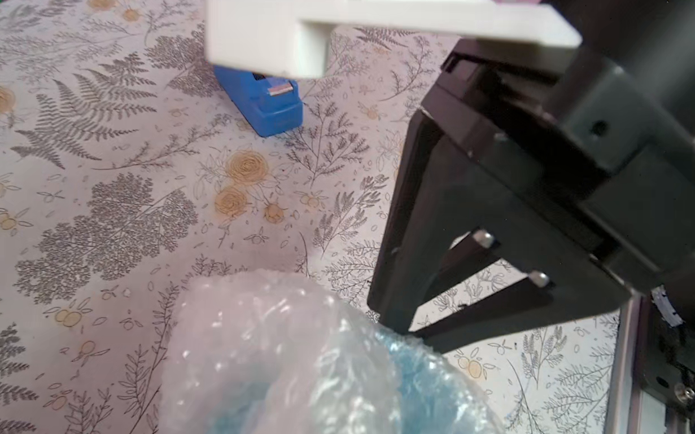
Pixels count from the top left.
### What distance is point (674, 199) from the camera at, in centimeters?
about 8.0 centimeters

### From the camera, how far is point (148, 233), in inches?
about 12.2 inches

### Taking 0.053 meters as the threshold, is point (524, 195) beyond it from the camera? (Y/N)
Y

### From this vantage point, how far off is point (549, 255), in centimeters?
about 10.3 centimeters

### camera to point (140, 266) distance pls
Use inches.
about 11.6 inches

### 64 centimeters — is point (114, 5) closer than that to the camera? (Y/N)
Y

